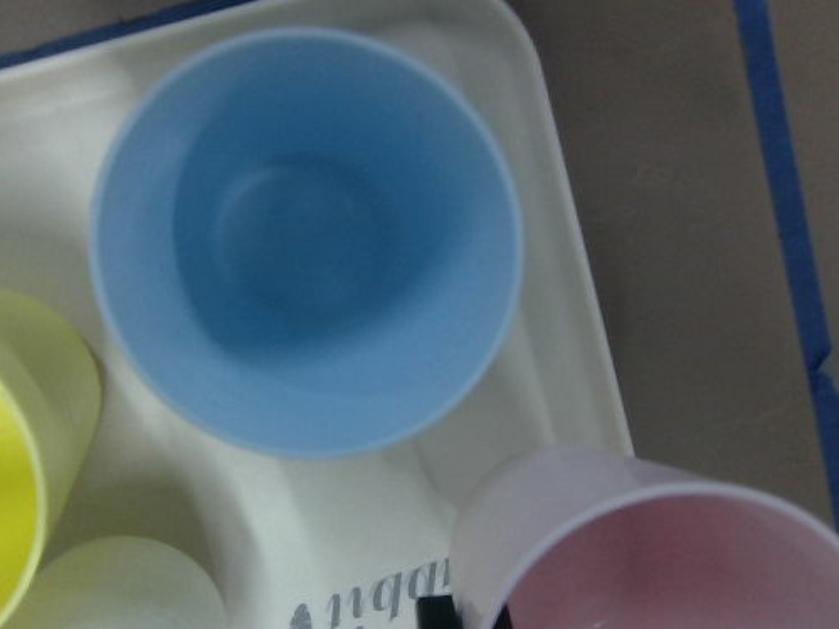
- the light-blue cup width across (inches): 3
- camera range to the light-blue cup (inches): 8
